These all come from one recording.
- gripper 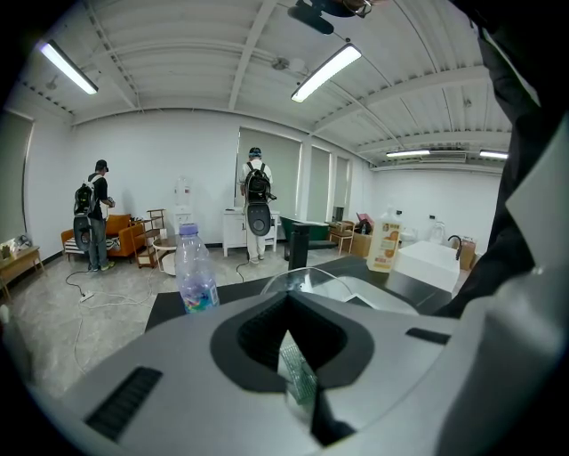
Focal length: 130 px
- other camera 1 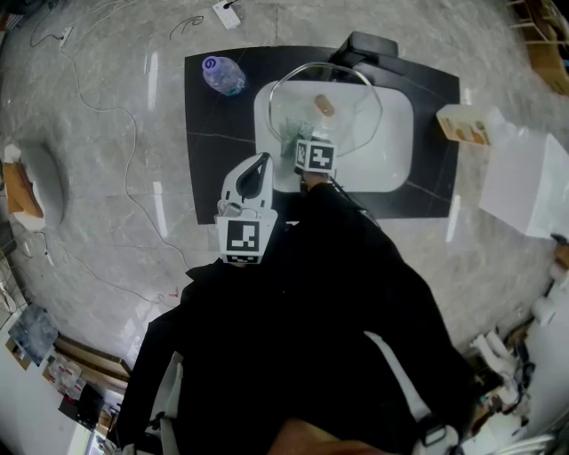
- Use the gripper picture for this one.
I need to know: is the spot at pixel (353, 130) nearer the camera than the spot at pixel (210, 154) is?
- nope
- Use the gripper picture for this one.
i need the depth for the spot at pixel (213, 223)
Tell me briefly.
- Depth: 2.42 meters.
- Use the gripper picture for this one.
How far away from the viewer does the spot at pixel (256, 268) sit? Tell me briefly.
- Somewhere near 1.90 meters.
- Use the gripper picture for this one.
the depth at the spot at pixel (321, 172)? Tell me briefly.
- Depth: 3.44 meters.
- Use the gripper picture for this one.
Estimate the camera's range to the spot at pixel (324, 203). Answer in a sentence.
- I'd estimate 3.67 meters.
